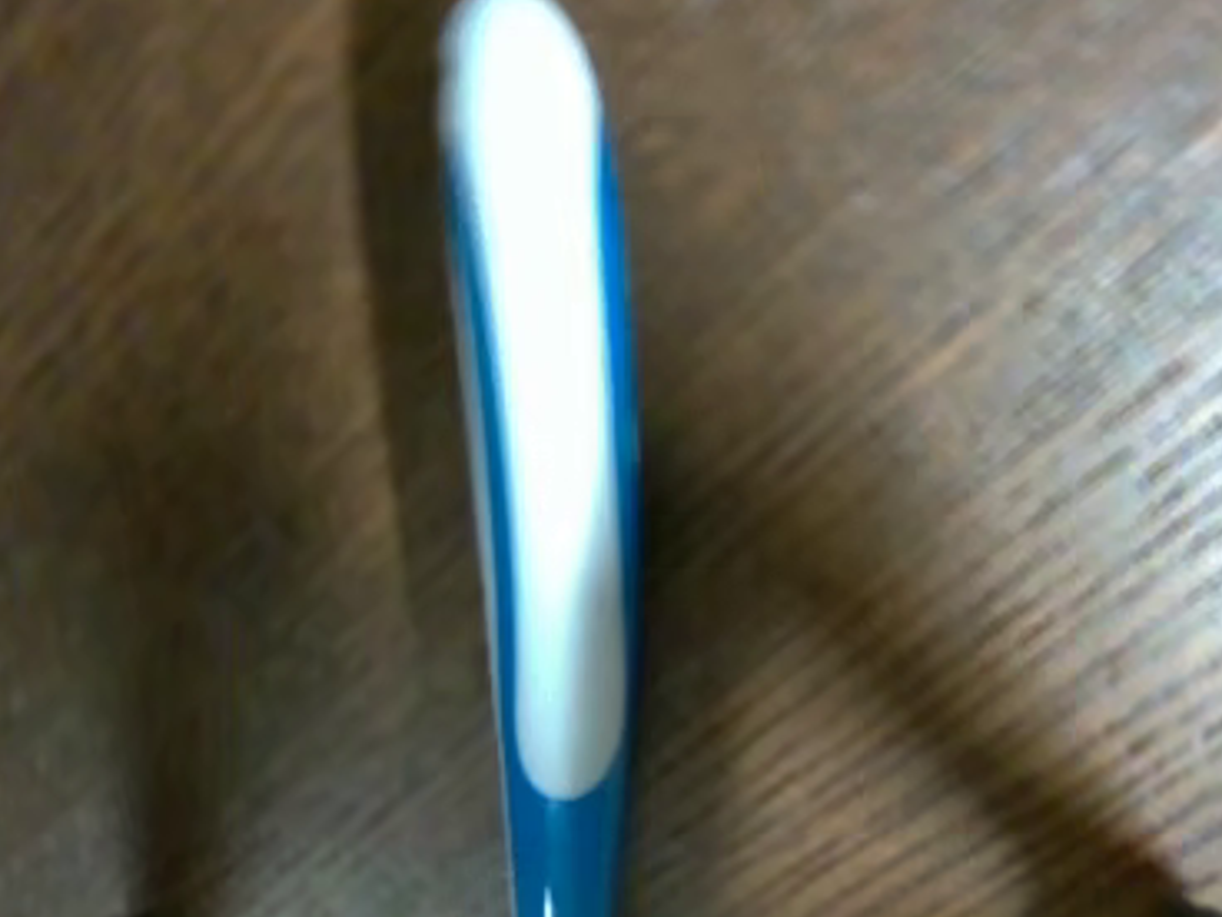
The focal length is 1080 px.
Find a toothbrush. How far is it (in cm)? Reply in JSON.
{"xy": [529, 151], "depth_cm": 6.1}
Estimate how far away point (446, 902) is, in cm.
9.4
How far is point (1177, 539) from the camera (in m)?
0.08
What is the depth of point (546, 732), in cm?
7.4
